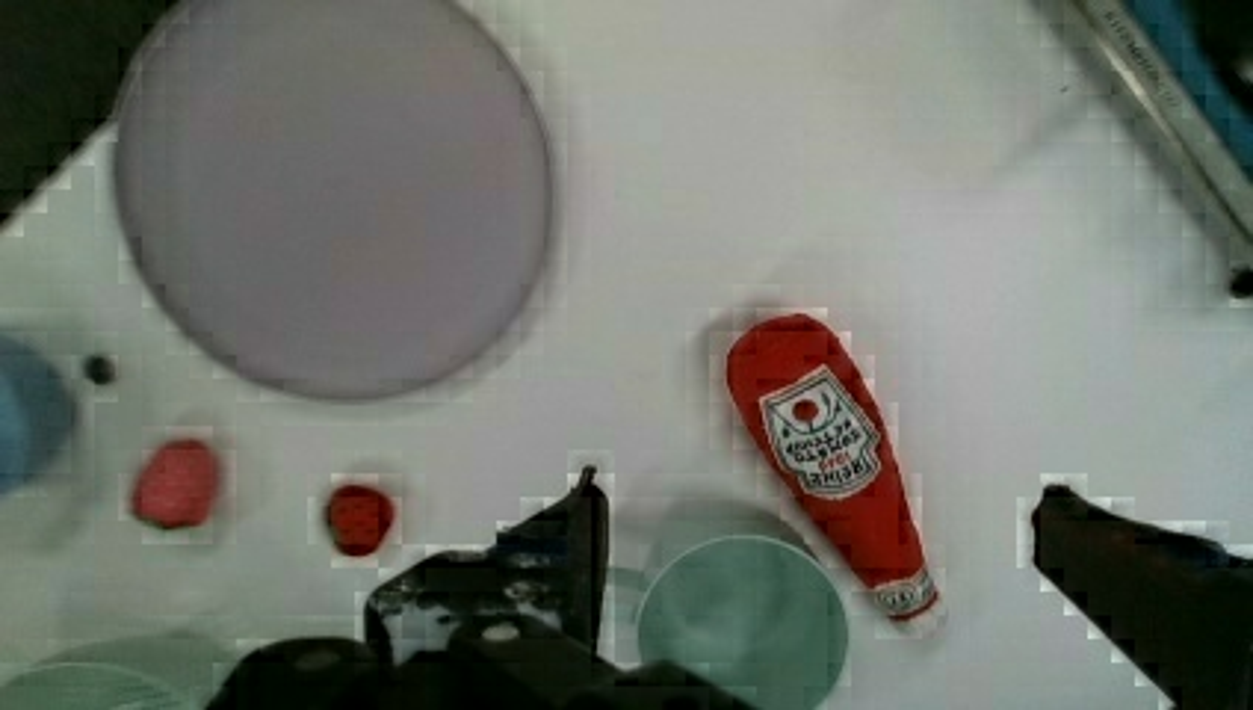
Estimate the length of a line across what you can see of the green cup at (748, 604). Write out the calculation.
True span ≈ 11.9 cm
Opposite edges: (647, 563), (847, 645)
Span in pixels = √((847 - 647)² + (645 - 563)²) = 216 px
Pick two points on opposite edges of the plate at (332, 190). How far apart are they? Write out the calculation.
True span ≈ 23.6 cm
Opposite edges: (116, 199), (551, 199)
Span in pixels = 551 - 116 = 435 px
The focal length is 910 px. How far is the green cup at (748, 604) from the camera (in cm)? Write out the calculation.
Distance = focal length · true span / span in pixels = 910 · 11.9 / 216 = 50.1 cm
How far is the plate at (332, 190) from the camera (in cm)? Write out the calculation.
Distance = focal length · true span / span in pixels = 910 · 23.6 / 435 = 49.4 cm
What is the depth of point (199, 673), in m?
0.515
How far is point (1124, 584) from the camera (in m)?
0.141
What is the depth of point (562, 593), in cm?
11.4
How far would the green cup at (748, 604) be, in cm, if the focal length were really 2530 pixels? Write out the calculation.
Distance = focal length · true span / span in pixels = 2530 · 11.9 / 216 = 139.4 cm
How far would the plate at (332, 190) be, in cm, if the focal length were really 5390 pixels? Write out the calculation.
Distance = focal length · true span / span in pixels = 5390 · 23.6 / 435 = 292.4 cm
